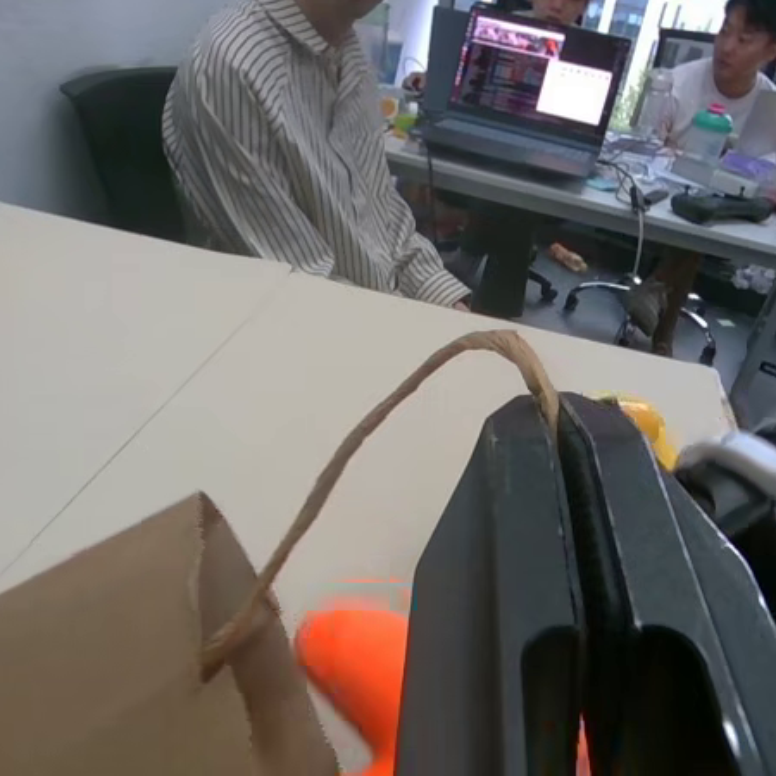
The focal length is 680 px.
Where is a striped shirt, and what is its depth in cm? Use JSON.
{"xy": [271, 125], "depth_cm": 82.0}
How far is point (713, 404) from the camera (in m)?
0.621
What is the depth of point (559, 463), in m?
0.079
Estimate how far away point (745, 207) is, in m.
1.135
